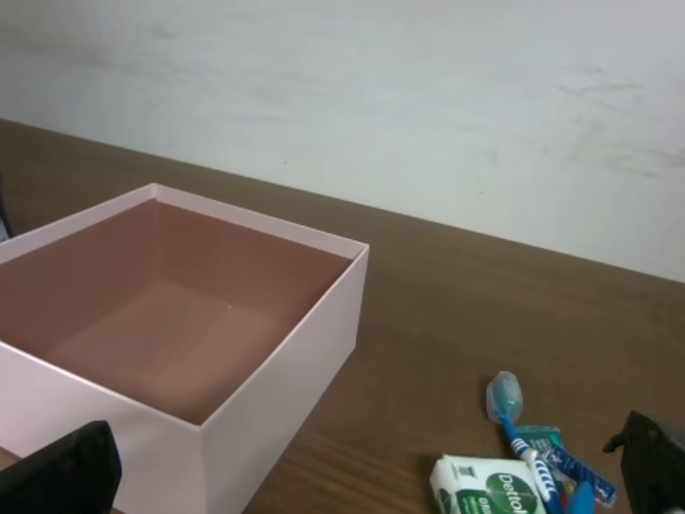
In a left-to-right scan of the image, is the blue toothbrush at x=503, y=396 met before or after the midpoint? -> after
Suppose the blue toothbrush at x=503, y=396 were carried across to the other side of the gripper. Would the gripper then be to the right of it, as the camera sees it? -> yes
